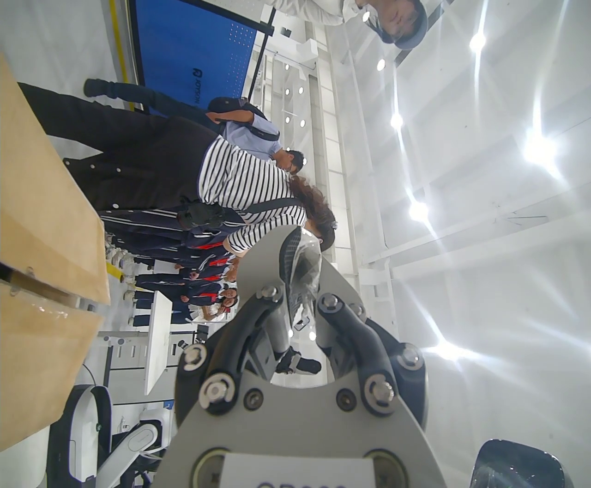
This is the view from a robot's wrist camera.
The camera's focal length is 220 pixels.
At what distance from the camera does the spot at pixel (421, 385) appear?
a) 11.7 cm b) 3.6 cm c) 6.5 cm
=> c)
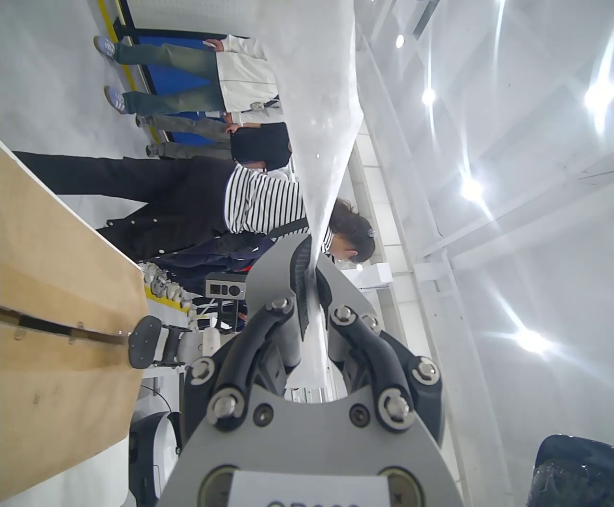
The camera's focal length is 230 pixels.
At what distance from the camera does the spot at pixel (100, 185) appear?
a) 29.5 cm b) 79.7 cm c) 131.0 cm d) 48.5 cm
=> b)
